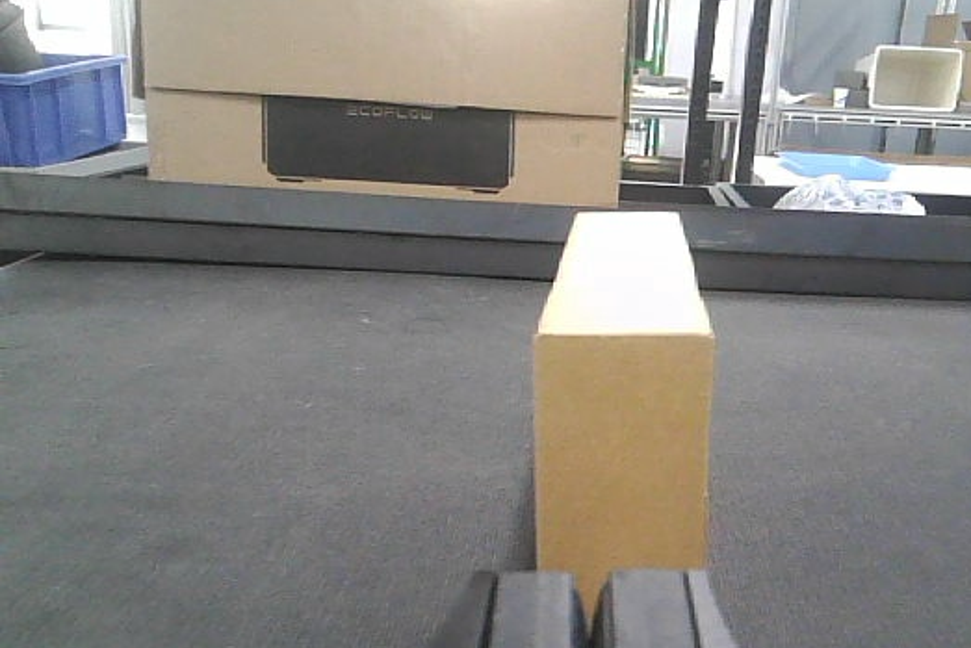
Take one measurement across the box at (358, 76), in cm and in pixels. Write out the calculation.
Physical size ≈ 47.7 cm
Edge pixels: (147, 64), (624, 92)
Size in pixels = sqrt((624 - 147)^2 + (92 - 64)^2) = 478 px
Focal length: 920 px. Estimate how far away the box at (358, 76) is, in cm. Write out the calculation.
Depth = focal length * physical size / size in pixels = 920 * 47.7 / 478 = 91.8 cm
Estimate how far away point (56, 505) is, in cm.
46.4
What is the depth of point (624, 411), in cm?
28.4
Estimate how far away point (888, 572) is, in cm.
44.8
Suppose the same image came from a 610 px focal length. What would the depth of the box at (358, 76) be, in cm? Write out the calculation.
Depth = focal length * physical size / size in pixels = 610 * 47.7 / 478 = 60.9 cm
